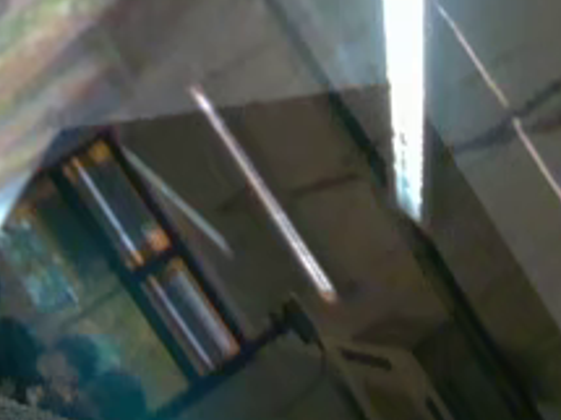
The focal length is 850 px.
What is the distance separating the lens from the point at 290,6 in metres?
0.58

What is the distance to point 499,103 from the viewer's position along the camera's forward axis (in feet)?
2.05

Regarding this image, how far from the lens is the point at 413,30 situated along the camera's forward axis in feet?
1.97

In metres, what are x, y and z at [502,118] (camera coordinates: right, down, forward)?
(0.148, -0.062, 0.626)

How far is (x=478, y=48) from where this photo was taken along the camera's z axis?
0.61 meters

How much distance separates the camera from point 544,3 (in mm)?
610

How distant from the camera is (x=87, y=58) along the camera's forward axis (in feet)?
1.78

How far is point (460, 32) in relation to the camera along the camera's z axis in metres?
0.61

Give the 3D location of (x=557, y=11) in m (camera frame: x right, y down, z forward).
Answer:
(0.178, -0.130, 0.612)

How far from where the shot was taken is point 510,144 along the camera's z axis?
2.067ft

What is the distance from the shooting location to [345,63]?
1.943ft

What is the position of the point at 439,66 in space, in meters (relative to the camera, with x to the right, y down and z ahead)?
(0.103, -0.096, 0.611)
